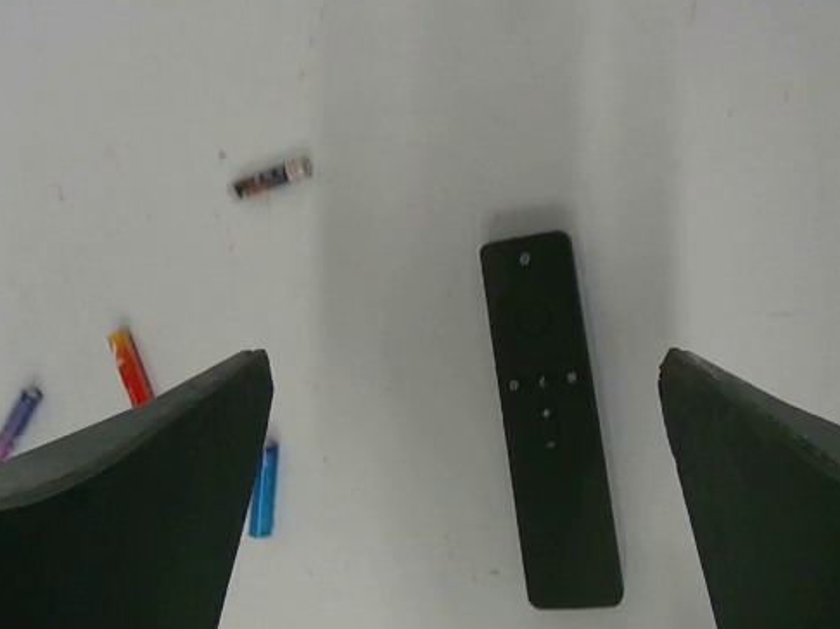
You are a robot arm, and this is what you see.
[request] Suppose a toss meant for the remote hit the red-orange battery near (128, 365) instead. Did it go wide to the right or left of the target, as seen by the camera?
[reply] left
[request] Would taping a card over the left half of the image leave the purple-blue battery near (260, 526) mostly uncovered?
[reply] no
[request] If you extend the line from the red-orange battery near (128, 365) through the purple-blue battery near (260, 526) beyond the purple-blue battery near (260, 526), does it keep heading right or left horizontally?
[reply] right
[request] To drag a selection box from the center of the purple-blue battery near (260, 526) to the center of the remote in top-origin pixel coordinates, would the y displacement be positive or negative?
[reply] negative
